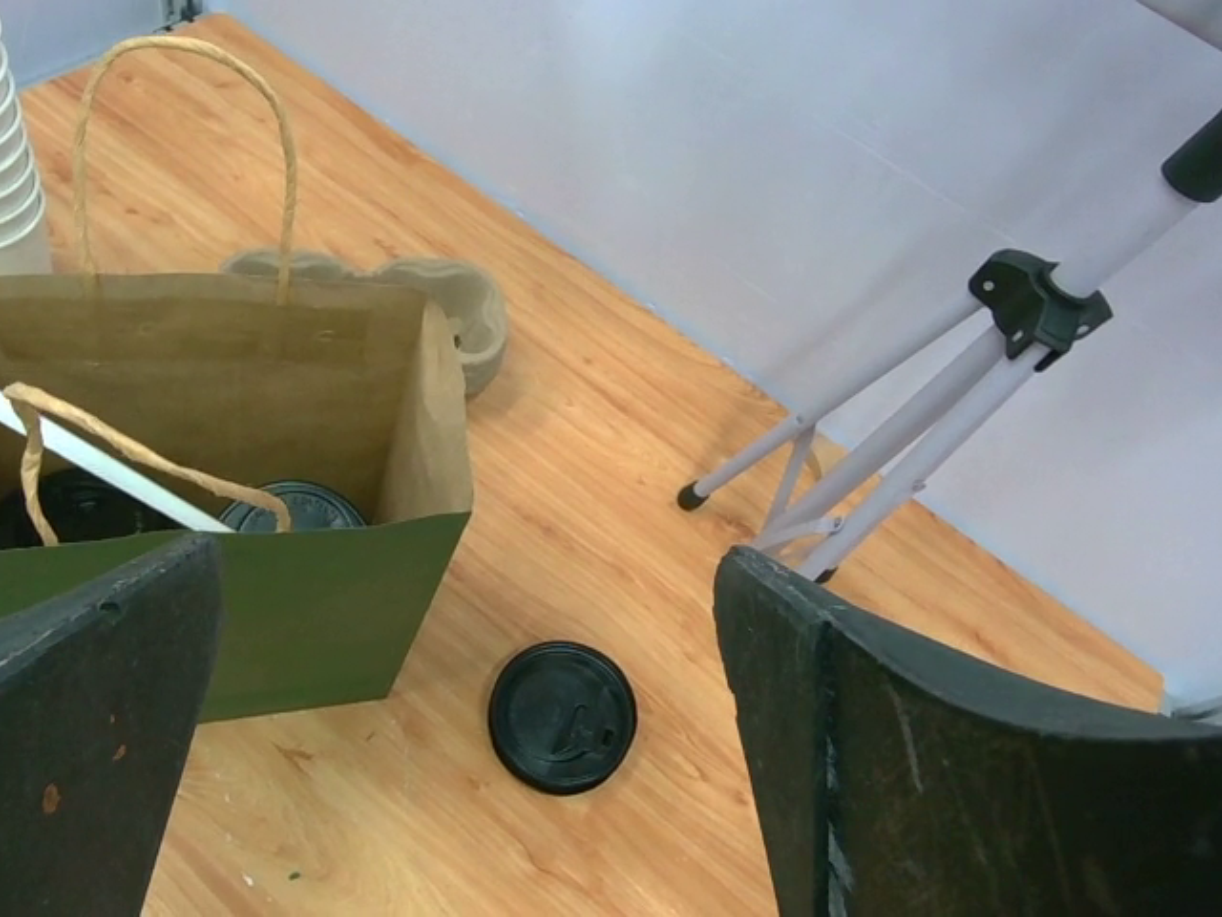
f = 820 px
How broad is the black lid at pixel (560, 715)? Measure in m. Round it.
0.09
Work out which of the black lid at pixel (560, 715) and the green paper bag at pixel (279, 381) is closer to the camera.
green paper bag
